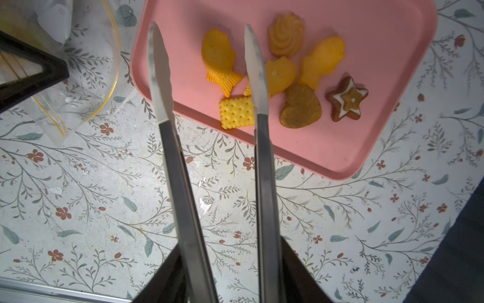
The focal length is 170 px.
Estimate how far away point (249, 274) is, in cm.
27.1
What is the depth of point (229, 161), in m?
0.224
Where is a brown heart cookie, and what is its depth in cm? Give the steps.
Position in the image: (301, 111)
Opposite edges: (283, 106), (321, 106)
Apparent size = 321 - 283 = 38 px
Real size ≈ 4.5 cm
Depth = focal length × real size / apparent size = 170 × 4.5 / 38 = 20.1 cm
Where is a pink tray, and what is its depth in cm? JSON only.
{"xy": [385, 29], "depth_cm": 20.2}
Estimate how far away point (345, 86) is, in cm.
20.4
